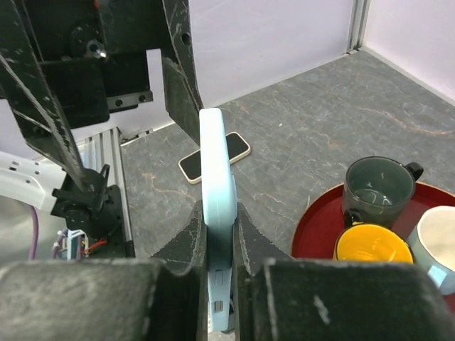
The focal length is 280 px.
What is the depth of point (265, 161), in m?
0.577
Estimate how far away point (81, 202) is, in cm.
42.7
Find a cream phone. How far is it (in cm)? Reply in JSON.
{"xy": [191, 166], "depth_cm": 59.4}
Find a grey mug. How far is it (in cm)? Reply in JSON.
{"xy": [377, 190], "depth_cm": 44.7}
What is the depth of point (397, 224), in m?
0.439
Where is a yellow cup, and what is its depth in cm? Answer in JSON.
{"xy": [370, 246], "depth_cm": 37.7}
